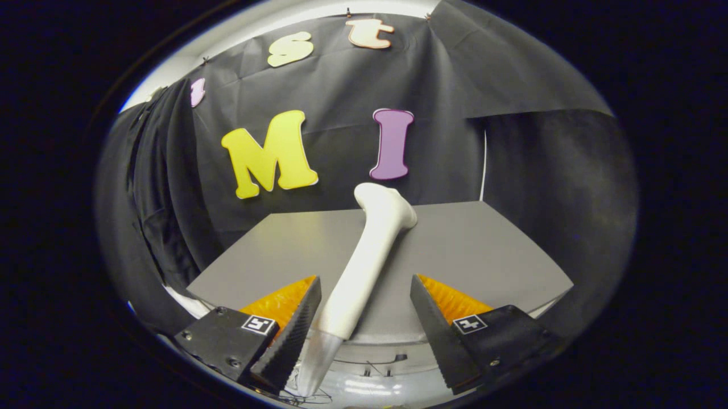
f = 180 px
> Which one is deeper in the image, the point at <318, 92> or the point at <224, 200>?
point at <224, 200>
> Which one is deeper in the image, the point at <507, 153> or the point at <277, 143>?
point at <277, 143>
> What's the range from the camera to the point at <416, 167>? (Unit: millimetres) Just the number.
600
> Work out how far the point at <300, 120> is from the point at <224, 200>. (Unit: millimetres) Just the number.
493
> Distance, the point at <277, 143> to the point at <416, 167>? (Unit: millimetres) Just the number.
493
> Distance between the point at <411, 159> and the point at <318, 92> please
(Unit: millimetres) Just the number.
426
